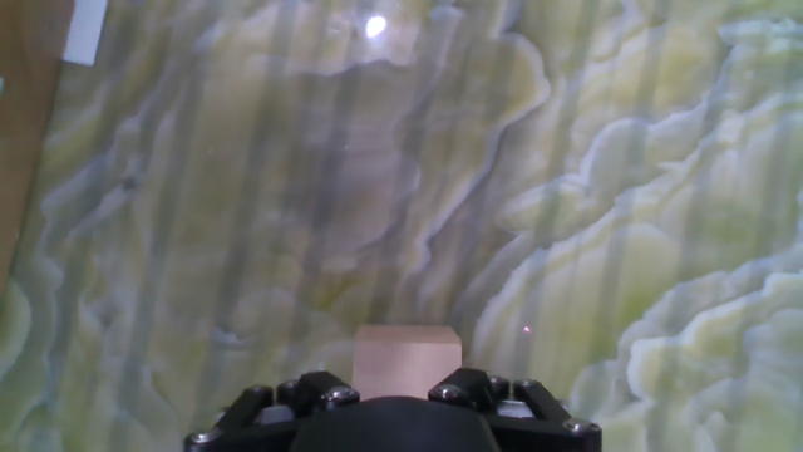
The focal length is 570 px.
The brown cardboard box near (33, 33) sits 266 millimetres from the camera.
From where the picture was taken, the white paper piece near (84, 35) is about 298 millimetres away.
